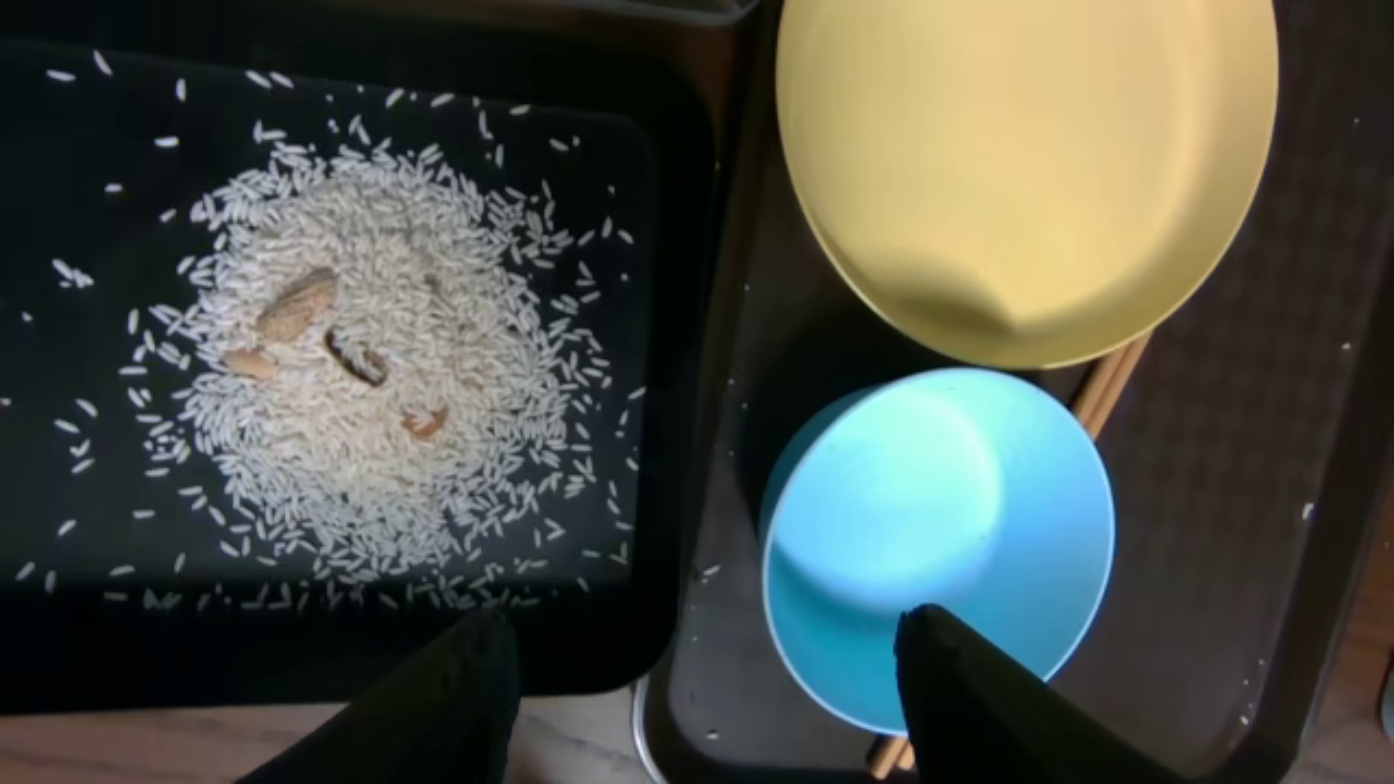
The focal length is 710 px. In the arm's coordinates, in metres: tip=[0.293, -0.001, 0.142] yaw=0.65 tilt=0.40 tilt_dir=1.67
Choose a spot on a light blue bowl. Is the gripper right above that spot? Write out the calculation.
Light blue bowl: pixel (942, 499)
Spot straight below the gripper: (605, 440)
Error right in the image ≈ 0.127 m
Error up in the image ≈ -0.026 m
Image right, in the arm's axes = (cos(yaw), sin(yaw)) = (cos(0.65), sin(0.65)) = (0.796, 0.605)
Image up, in the arm's axes = (-sin(yaw), cos(yaw)) = (-0.605, 0.796)
Move = error right × image right + error up × image up = 0.127 × (0.796, 0.605) + (-0.026) × (-0.605, 0.796) = (0.117, 0.056) m
New position = tip + move = (0.293, -0.001) + (0.117, 0.056) = (0.410, 0.055) m
Length of the move = √(0.117² + 0.056²) = 0.130 m
Lined up (within 0.02 m)? 0.130 ≥ 0.02, so no
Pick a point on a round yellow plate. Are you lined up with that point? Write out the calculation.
Round yellow plate: pixel (1024, 133)
Spot straight below the gripper: (605, 440)
Error right in the image ≈ 0.149 m
Error up in the image ≈ 0.109 m
Image right, in the arm's axes = (cos(yaw), sin(yaw)) = (cos(0.65), sin(0.65)) = (0.796, 0.605)
Image up, in the arm's axes = (-sin(yaw), cos(yaw)) = (-0.605, 0.796)
Move = error right × image right + error up × image up = 0.149 × (0.796, 0.605) + 0.109 × (-0.605, 0.796) = (0.053, 0.177) m
New position = tip + move = (0.293, -0.001) + (0.053, 0.177) = (0.346, 0.176) m
Length of the move = √(0.053² + 0.177²) = 0.185 m
Lined up (within 0.02 m)? 0.185 ≥ 0.02, so no
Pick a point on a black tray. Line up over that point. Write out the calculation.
Black tray: pixel (109, 654)
Spot straight below the gripper: (605, 440)
Error right in the image ≈ -0.147 m
Error up in the image ≈ -0.058 m
Image right, in the arm's axes = (cos(yaw), sin(yaw)) = (cos(0.65), sin(0.65)) = (0.796, 0.605)
Image up, in the arm's axes = (-sin(yaw), cos(yaw)) = (-0.605, 0.796)
Move = error right × image right + error up × image up = -0.147 × (0.796, 0.605) + (-0.058) × (-0.605, 0.796) = (-0.082, -0.135) m
New position = tip + move = (0.293, -0.001) + (-0.082, -0.135) = (0.211, -0.136) m
Length of the move = √((-0.082)² + (-0.135)²) = 0.158 m
Lined up to begin with (within 0.02 m)? 0.158 ≥ 0.02, so no
